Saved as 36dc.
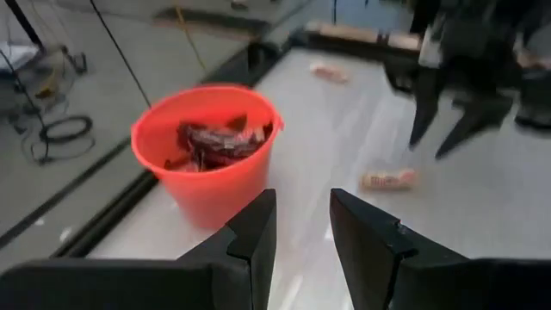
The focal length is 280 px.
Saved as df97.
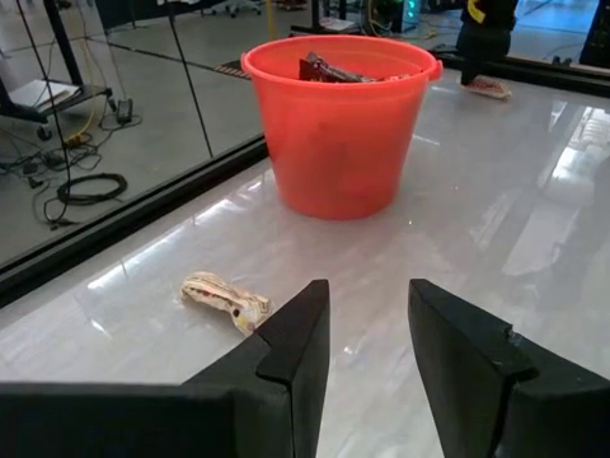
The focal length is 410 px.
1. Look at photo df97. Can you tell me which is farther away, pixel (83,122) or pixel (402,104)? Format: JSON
{"value": "pixel (83,122)"}
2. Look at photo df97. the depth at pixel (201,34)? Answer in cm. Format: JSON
{"value_cm": 431.0}
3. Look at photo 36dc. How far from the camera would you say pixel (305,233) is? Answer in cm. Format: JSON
{"value_cm": 34.6}
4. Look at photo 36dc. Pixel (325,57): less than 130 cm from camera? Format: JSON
{"value": true}
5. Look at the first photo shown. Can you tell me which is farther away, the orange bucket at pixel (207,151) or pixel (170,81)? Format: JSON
{"value": "pixel (170,81)"}
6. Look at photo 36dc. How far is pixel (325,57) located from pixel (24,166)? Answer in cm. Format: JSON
{"value_cm": 184.3}
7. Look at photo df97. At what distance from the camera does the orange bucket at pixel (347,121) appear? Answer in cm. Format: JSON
{"value_cm": 29.7}
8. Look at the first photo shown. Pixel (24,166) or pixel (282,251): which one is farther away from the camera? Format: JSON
{"value": "pixel (24,166)"}
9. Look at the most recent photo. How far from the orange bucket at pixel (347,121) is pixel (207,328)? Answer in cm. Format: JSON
{"value_cm": 17.3}
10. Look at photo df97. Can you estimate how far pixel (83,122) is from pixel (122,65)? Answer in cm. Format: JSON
{"value_cm": 125.2}
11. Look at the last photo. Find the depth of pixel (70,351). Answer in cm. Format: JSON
{"value_cm": 26.5}
